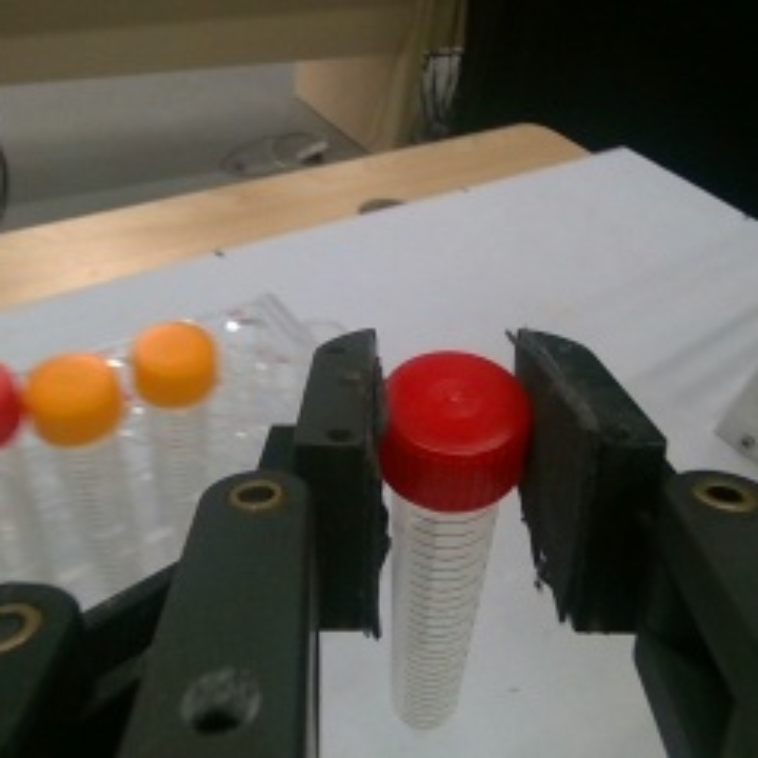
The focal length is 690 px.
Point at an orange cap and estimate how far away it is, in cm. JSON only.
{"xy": [172, 358], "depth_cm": 16.4}
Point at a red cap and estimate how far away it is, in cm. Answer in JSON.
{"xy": [456, 431], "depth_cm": 9.6}
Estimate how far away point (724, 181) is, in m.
1.085
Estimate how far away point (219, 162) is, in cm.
190.9
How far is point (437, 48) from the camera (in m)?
1.779
